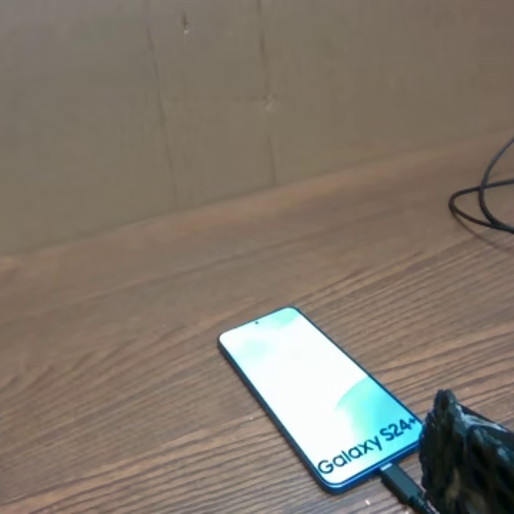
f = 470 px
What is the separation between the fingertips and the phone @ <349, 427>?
Around 0.220 metres, I'd say.
